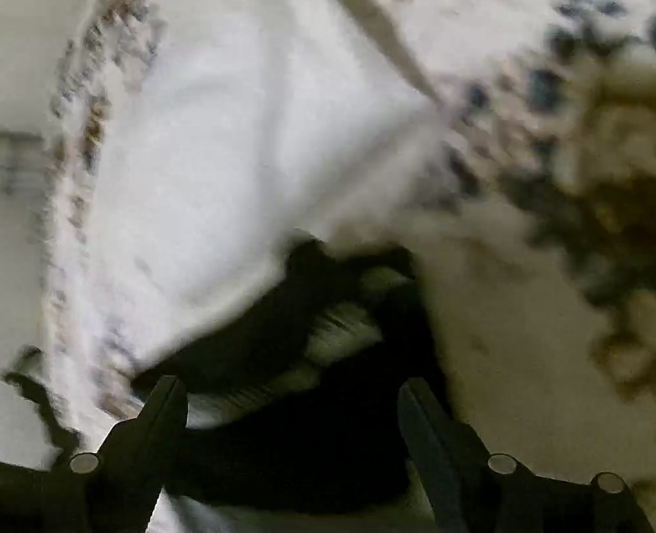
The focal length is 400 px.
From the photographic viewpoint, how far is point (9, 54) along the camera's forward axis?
2.849 feet

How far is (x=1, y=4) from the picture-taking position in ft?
2.301

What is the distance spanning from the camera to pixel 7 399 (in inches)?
51.04

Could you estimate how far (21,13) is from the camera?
0.768 meters

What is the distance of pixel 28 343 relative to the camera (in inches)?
57.95

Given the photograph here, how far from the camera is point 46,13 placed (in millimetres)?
821

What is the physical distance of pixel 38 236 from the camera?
157.6 centimetres
